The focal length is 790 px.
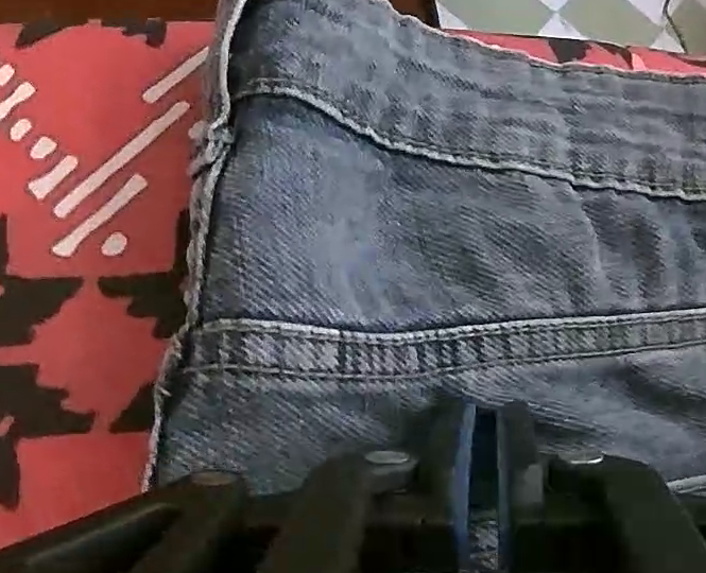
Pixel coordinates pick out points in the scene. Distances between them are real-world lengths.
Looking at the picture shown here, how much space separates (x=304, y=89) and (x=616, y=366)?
96mm

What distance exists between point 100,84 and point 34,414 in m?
0.09

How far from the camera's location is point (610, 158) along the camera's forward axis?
0.664ft

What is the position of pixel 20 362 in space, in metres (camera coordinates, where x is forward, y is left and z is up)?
(0.165, 0.075, -0.017)

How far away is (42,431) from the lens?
0.16 meters

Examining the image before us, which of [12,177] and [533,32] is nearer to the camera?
[12,177]

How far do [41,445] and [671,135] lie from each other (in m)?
0.18

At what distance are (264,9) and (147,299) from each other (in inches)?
2.79

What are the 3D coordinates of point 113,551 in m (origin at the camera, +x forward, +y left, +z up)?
(0.081, 0.027, -0.029)

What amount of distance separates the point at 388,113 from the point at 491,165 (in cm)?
3.0

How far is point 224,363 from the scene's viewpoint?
141 millimetres

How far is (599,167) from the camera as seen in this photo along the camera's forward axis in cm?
20.2

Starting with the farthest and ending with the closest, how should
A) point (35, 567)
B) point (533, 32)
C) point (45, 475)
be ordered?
point (533, 32) > point (45, 475) > point (35, 567)

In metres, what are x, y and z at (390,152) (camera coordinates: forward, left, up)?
(0.180, -0.008, 0.031)

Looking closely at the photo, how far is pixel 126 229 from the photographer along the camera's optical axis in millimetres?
184

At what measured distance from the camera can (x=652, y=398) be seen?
7.14 inches

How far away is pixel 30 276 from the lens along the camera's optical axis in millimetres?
173

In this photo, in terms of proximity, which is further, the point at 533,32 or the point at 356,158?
the point at 533,32

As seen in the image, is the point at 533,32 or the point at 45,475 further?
the point at 533,32

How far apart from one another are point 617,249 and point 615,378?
0.04m

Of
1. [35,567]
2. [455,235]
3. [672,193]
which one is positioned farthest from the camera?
[672,193]

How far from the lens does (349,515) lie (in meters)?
0.09

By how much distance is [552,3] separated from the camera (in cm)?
96.2
